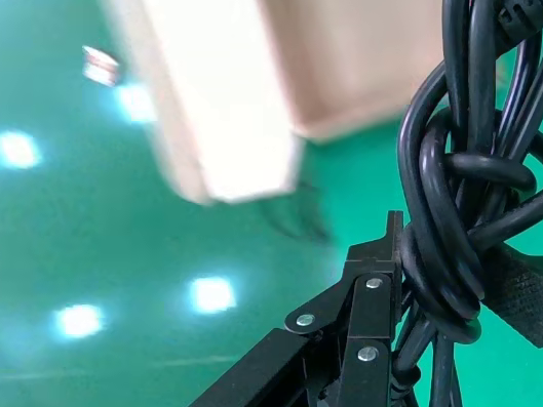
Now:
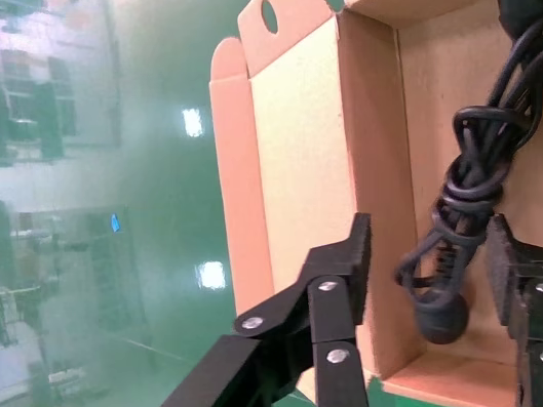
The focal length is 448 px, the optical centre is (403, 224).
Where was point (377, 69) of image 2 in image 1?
out of view
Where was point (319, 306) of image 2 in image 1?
on the gripper
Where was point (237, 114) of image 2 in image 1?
out of view
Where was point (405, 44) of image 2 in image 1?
out of view
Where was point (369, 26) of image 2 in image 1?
out of view
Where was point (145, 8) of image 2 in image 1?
out of view
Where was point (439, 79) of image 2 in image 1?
out of view
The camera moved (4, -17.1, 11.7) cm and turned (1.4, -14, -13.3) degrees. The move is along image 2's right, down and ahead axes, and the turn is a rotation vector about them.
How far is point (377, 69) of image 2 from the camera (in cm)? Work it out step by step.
In image 1: out of view, so can't triangulate
Depth by eye ~ 28.8 cm
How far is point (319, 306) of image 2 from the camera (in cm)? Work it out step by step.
In image 1: it moves with the camera, so can't triangulate
Depth by eye ~ 11.4 cm
